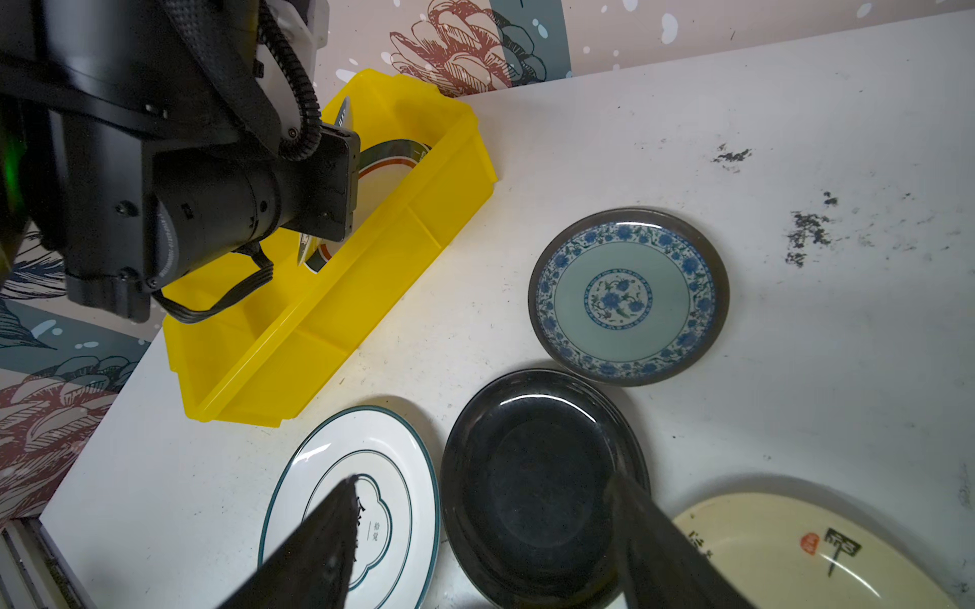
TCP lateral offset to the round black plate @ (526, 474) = Right 3.0 cm
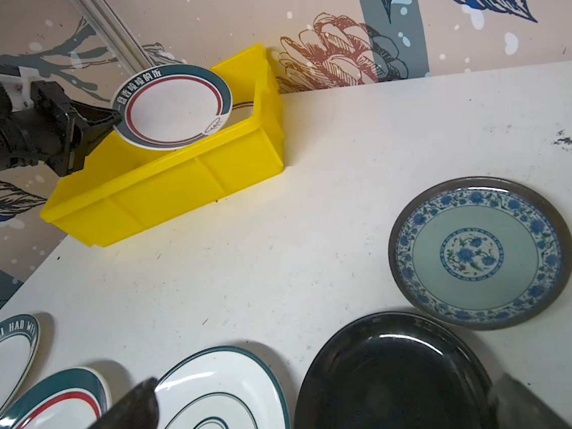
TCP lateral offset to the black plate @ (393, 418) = Right 4.7 cm
